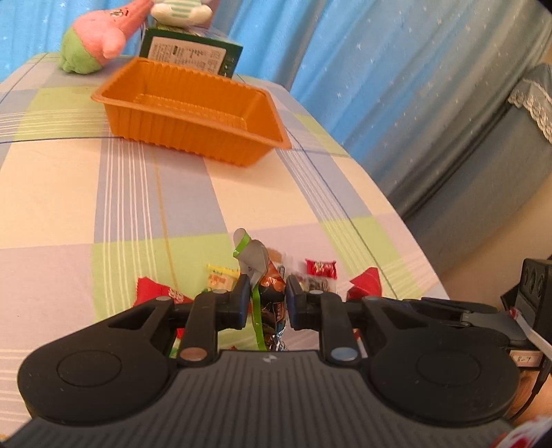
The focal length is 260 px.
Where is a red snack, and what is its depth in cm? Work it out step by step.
Location: (315, 268)
Edges: (306, 268), (336, 270)
Size in the image = √((336 − 306)² + (270 − 268)²) = 30 px
Real size ≈ 3.6 cm
Distance = focal length × real size / size in the image = 260 × 3.6 / 30 = 31.2 cm
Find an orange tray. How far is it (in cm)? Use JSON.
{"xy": [194, 117], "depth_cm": 28.5}
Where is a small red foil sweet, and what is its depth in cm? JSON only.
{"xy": [366, 283], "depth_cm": 21.1}
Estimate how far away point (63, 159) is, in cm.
23.8
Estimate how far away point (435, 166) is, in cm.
113.6
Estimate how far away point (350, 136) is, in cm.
108.5
